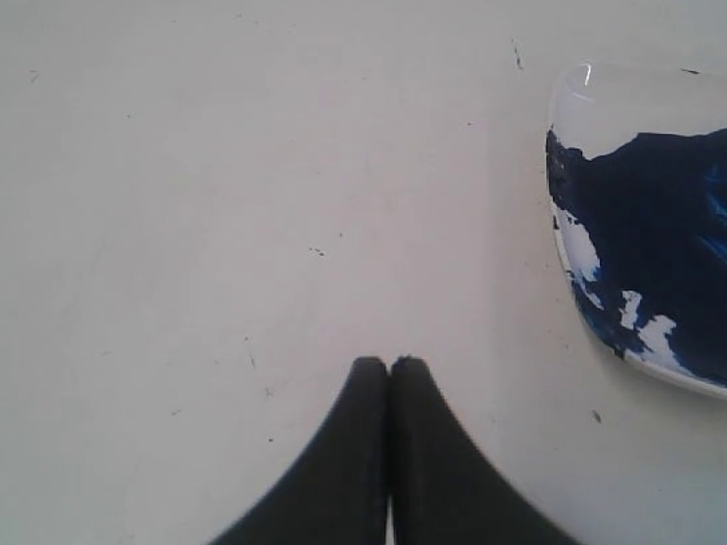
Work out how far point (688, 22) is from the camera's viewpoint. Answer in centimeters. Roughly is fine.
Roughly 46 centimeters from the viewpoint.
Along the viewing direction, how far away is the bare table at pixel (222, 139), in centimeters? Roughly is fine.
The bare table at pixel (222, 139) sits about 38 centimeters away.
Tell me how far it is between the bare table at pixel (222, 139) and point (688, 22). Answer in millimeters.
roughly 342 millimeters
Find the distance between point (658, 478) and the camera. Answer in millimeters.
Depth: 239 millimeters.
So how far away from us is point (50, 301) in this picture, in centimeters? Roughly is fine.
About 30 centimeters from the camera.
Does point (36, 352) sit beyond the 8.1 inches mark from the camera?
yes
